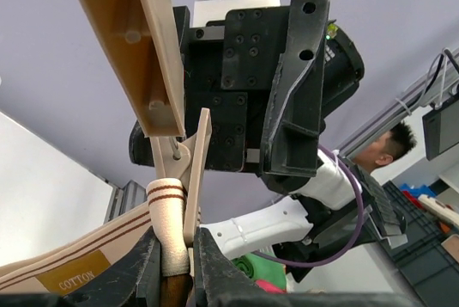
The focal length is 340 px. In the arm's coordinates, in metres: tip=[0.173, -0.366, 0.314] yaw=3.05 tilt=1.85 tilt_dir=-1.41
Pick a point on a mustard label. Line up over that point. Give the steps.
Mustard label: at (62, 280)
Where the gripper would land: below the image
Gap right in the image ~ -0.027 m
Gap up in the image ~ -0.006 m (measured parallel to the ground, though from here the point appears above the landing spot)
Image right, in the arm's axes = (cos(yaw), sin(yaw)) = (cos(3.05), sin(3.05)) = (-0.996, 0.091)
Image up, in the arm's axes = (-sin(yaw), cos(yaw)) = (-0.091, -0.996)
Move = gap right * image right + gap up * image up = -0.027 * (-0.996, 0.091) + (-0.006) * (-0.091, -0.996) = (0.027, 0.004) m
New position = tip + move = (0.173, -0.366) + (0.027, 0.004) = (0.200, -0.362) m
Length of the move = sqrt(0.027**2 + 0.004**2) = 0.027 m
Lined up to begin with (within 0.02 m)? 0.027 >= 0.02, so no
